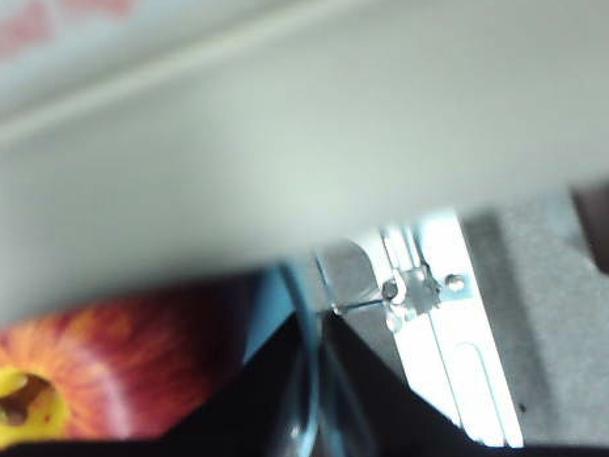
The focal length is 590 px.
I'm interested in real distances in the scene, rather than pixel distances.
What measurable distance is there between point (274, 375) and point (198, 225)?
44mm

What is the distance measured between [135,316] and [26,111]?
0.193ft

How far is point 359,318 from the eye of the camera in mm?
250

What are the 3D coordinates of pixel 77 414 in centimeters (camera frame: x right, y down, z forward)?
(-4.4, 3.6, 11.8)

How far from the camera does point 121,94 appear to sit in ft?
0.20

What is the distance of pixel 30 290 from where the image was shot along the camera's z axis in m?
0.07

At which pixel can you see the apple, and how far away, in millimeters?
[46, 379], 123 millimeters

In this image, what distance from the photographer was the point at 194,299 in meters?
0.12

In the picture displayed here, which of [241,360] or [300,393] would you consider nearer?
[300,393]

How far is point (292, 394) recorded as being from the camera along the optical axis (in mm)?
104

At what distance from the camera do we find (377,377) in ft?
0.33

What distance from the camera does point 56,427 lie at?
123mm

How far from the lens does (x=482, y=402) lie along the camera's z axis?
0.660 feet

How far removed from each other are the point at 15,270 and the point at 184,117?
2.8cm

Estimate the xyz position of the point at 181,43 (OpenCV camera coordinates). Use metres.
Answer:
(-0.013, -0.019, 0.060)

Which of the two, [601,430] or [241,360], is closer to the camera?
[241,360]

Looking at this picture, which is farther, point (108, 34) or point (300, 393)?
point (300, 393)
